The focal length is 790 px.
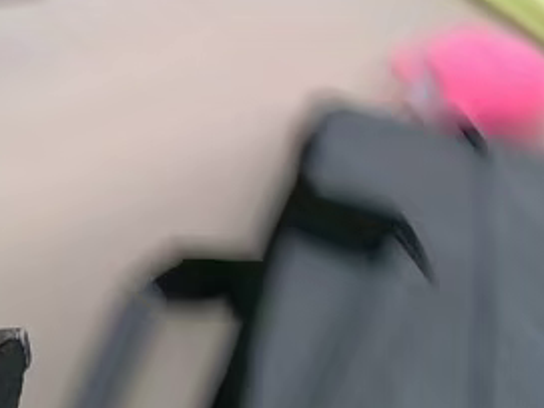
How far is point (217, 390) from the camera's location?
28.3cm

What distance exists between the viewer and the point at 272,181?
0.393 m

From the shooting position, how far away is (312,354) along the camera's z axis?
0.294m

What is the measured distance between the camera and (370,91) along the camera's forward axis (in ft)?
1.570

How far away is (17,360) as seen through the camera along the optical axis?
9.7cm

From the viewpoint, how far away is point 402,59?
1.669 ft
